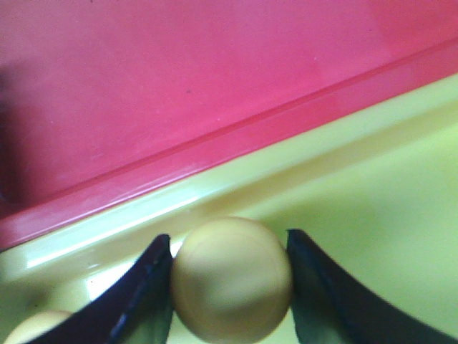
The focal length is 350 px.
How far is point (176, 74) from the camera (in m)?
0.212
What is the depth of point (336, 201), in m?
0.193
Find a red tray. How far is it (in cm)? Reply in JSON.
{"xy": [178, 87], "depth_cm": 21.1}
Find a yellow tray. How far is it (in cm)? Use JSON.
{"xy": [373, 193], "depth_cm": 19.3}
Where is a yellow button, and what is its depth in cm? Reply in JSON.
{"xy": [231, 279], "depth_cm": 9.9}
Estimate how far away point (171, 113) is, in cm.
20.8
